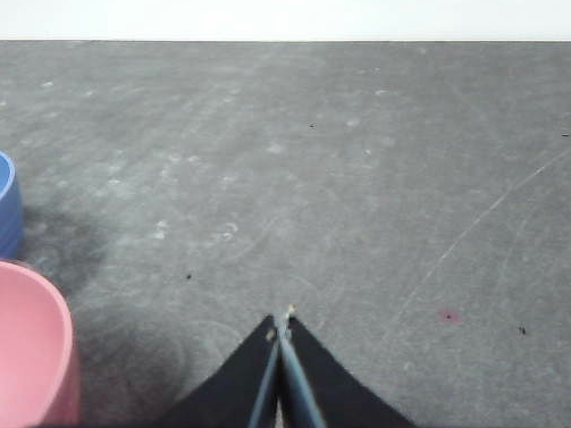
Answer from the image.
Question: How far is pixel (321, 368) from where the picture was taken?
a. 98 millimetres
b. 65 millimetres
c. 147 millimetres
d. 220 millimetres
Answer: a

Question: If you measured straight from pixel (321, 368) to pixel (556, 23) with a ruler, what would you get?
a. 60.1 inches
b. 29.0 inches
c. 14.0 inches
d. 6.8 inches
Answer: b

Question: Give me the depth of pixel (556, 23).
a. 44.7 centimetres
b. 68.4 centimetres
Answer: b

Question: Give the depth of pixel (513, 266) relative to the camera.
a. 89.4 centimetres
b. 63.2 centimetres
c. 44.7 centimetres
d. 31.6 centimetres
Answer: d

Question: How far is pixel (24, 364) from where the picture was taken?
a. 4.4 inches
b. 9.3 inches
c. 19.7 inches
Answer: b

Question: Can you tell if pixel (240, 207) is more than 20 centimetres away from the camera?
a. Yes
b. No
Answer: a

